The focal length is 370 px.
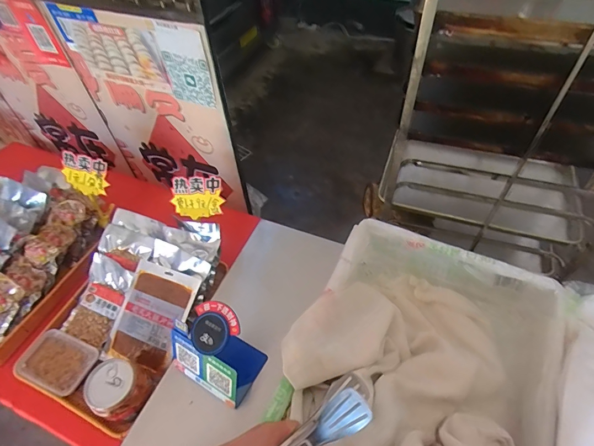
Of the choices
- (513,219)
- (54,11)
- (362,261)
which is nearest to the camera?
(362,261)

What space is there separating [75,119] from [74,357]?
2.978 feet

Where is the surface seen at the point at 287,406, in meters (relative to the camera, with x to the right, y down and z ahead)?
(-0.015, 0.310, 0.617)

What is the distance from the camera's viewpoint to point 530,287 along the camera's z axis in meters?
0.726

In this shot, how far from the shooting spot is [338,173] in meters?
2.314

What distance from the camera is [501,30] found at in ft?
2.392

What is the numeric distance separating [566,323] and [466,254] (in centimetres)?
20.2

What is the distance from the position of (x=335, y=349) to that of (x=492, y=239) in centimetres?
94.0

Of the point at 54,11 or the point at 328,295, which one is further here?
the point at 54,11

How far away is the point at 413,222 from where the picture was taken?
1.367 m

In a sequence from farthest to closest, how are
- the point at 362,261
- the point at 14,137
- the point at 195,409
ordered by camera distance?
the point at 14,137, the point at 362,261, the point at 195,409

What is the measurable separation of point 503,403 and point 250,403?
0.489m

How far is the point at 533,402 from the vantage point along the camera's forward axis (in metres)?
0.612

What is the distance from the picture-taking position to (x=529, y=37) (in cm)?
72.5

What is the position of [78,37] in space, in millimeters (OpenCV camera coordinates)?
(-616, -524, 1030)

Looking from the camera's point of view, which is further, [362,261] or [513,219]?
[513,219]

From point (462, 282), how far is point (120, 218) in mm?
887

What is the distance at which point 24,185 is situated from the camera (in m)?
1.126

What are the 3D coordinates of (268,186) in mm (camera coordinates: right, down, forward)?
(-179, -227, 2257)

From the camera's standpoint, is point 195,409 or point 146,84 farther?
point 146,84

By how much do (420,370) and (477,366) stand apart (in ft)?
0.308

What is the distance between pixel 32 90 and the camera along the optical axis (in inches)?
52.54

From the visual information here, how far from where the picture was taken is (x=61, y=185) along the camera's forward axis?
1226 mm
